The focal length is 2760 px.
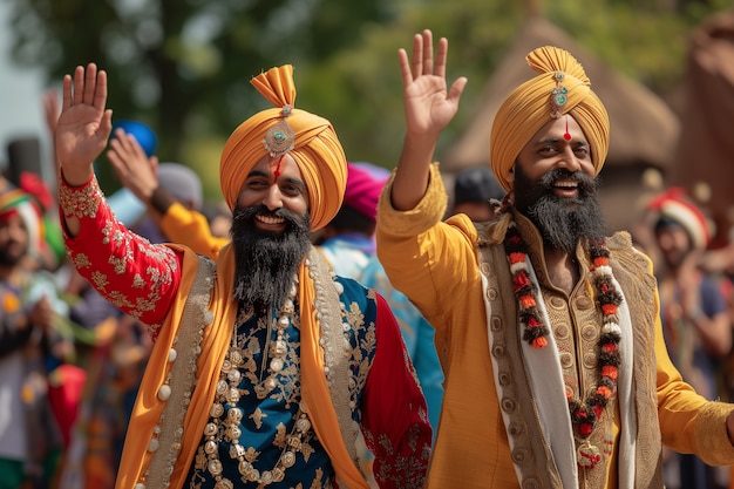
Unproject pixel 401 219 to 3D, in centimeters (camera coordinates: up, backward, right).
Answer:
(7, -822, 10)

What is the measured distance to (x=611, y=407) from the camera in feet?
29.7

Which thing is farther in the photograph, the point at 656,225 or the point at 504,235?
the point at 656,225

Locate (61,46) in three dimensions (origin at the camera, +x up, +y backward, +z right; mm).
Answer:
(3488, -48656, -5376)

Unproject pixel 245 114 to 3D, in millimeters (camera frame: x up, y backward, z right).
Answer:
(2341, -49719, -2183)

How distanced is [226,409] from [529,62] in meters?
1.73

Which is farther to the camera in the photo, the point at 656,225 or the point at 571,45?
the point at 571,45

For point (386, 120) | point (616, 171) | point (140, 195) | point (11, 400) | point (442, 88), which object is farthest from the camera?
point (386, 120)

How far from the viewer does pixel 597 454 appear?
895cm

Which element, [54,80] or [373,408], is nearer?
[373,408]

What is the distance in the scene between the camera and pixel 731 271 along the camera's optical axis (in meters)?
19.7

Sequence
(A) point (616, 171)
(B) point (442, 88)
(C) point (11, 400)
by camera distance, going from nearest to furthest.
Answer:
(B) point (442, 88) → (C) point (11, 400) → (A) point (616, 171)

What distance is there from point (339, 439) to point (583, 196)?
118cm

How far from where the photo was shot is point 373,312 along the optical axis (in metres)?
9.54

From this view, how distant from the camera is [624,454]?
8.99 metres

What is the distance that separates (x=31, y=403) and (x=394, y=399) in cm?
667

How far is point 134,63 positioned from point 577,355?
1604 inches

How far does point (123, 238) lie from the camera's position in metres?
8.89

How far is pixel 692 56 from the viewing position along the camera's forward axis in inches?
1101

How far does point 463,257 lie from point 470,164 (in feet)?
58.4

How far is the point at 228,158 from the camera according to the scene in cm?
968

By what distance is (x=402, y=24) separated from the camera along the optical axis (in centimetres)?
4275

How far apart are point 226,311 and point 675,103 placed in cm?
2946
